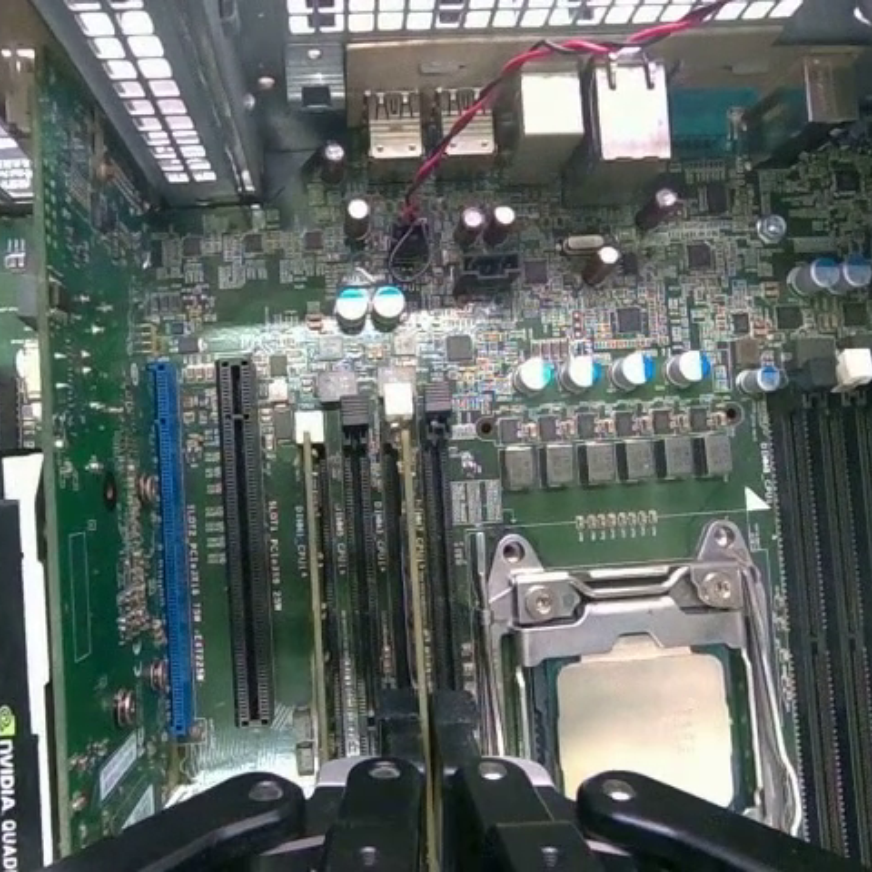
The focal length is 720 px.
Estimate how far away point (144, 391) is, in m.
0.165
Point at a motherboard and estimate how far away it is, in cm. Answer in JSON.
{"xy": [596, 273], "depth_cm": 18.5}
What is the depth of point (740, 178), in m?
0.196
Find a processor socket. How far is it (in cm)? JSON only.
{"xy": [645, 673], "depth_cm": 17.9}
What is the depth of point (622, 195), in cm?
18.6
